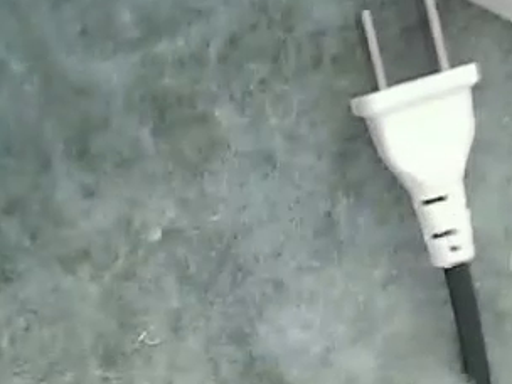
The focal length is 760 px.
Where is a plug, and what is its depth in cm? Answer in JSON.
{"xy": [421, 125], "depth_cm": 14.6}
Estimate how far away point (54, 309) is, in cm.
15.6
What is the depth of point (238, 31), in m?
0.15
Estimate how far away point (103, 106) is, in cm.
14.8
